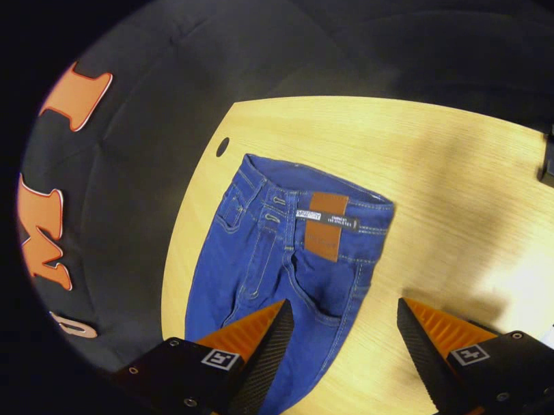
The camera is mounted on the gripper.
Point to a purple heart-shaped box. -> no purple heart-shaped box in view
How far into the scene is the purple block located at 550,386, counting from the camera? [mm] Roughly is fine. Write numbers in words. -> not visible
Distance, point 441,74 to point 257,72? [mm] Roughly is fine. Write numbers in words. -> four hundred forty-six millimetres
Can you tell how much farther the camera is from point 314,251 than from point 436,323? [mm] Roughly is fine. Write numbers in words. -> one hundred seven millimetres
